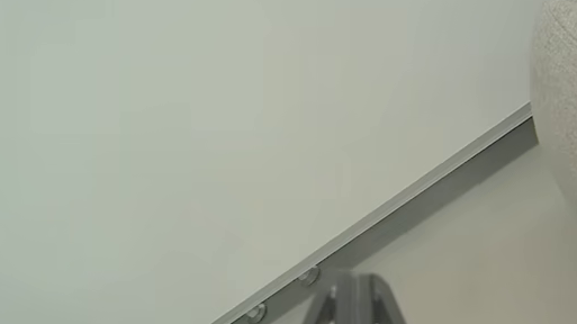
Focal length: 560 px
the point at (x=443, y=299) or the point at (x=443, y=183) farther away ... point at (x=443, y=183)
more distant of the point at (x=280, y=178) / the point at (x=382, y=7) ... point at (x=280, y=178)
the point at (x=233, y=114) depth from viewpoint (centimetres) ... 66.4
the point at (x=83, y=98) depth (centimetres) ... 63.8
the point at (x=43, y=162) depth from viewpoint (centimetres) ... 67.3
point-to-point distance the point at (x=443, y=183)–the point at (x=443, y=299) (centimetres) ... 20.8
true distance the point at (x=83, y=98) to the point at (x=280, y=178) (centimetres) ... 24.3
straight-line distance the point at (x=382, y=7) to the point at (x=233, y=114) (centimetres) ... 20.6
